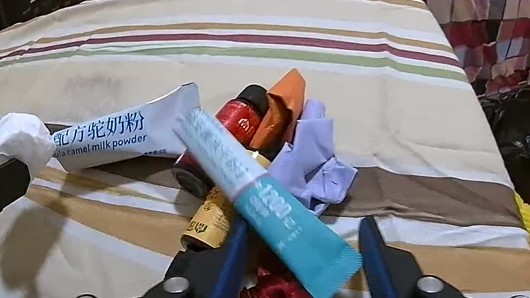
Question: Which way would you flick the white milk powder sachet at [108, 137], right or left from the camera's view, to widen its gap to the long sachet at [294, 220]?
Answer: Left

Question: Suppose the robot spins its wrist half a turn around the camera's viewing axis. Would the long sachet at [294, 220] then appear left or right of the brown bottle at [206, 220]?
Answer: Left

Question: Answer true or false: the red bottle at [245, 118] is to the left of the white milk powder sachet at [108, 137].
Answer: False

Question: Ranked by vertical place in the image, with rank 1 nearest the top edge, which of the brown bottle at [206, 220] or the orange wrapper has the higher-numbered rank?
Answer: The brown bottle

